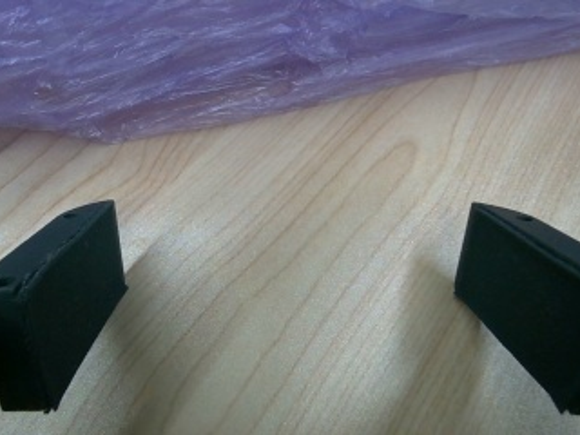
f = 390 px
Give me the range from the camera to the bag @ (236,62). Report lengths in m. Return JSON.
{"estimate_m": 0.131}
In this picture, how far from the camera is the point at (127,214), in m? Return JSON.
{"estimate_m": 0.106}
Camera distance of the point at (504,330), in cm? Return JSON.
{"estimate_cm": 7.8}
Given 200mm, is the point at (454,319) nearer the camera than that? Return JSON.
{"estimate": true}
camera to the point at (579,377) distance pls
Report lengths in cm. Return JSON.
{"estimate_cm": 6.3}
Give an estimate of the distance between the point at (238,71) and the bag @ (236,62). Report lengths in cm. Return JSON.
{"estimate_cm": 0.4}
